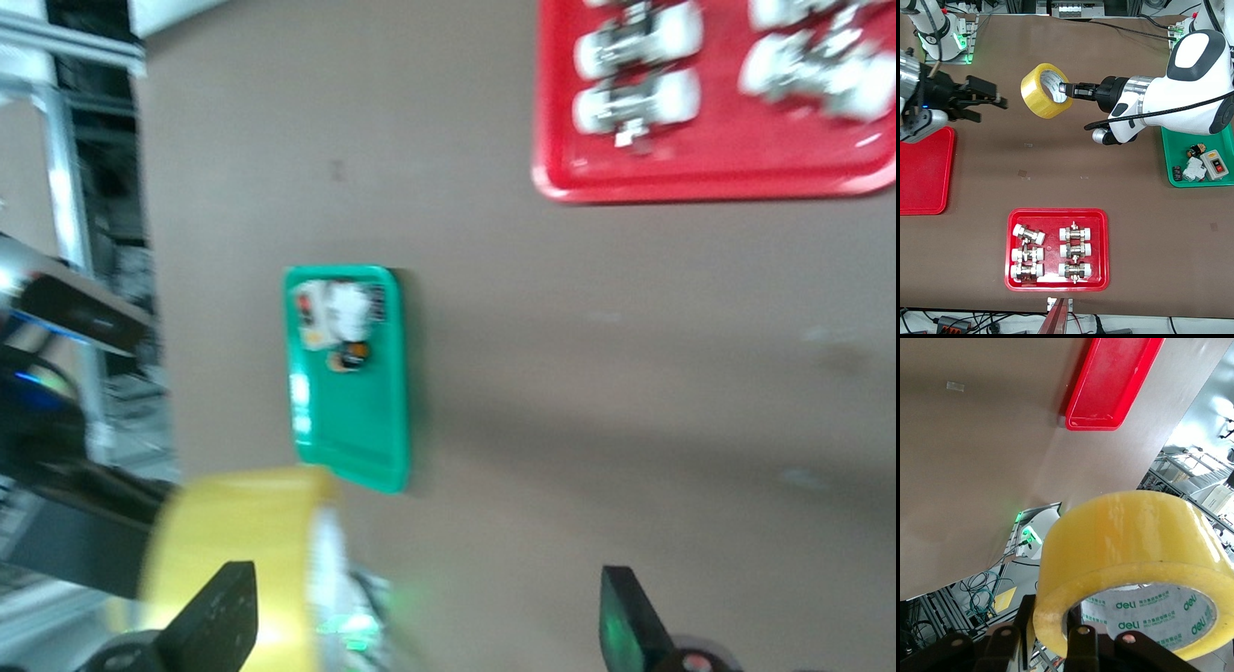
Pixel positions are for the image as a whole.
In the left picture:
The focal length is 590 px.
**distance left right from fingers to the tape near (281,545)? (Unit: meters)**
0.05 m left

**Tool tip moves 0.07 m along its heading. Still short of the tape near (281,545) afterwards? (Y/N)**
N

